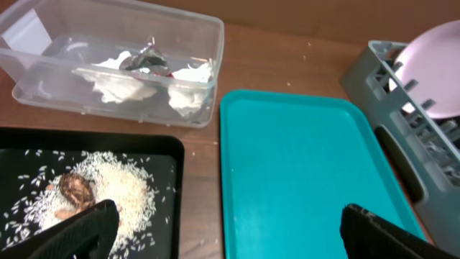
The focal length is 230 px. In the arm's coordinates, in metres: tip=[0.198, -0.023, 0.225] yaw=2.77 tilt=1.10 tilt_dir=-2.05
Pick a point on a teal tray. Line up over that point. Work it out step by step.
Teal tray: pixel (304, 162)
Going straight down, the gripper lands: below the picture
Gap right in the picture ≈ 0.177 m
Gap up in the picture ≈ 0.163 m
Picture right, in the arm's axes = (cos(yaw), sin(yaw)) = (cos(2.77), sin(2.77)) = (-0.932, 0.363)
Picture up, in the arm's axes = (-sin(yaw), cos(yaw)) = (-0.363, -0.932)
Move = gap right * picture right + gap up * picture up = 0.177 * (-0.932, 0.363) + 0.163 * (-0.363, -0.932) = (-0.224, -0.088) m
Target = tip + move = (0.198, -0.023) + (-0.224, -0.088) = (-0.026, -0.111) m
Distance to move = sqrt((-0.224)^2 + (-0.088)^2) = 0.241 m
Already lined up (within 0.02 m)? 0.241 >= 0.02, so no
